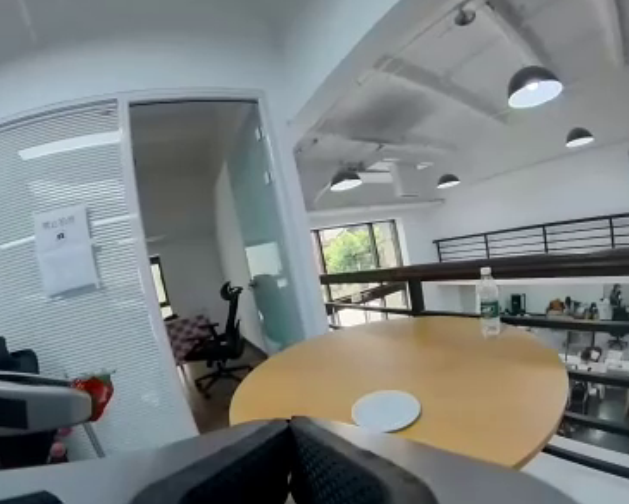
- Find the distance between point [204, 327] and the camera. (in m)
- about 2.75 m
- Find the distance between the paper notice @ [66, 256] and the camera. (in m)
- about 1.04 m
- Find the distance between point [531, 309] and the camera. (in m)
- about 5.14 m
- Find the distance between point [438, 458] and the camera. (in m)
- about 0.06 m
- Find the distance between point [271, 223] and the camera. (in m)
- about 1.90 m
- Find the distance between point [205, 176] and the camera. (in m)
- about 4.30 m
- What's farther from the viewpoint: point [502, 418] or point [250, 277]?
- point [250, 277]
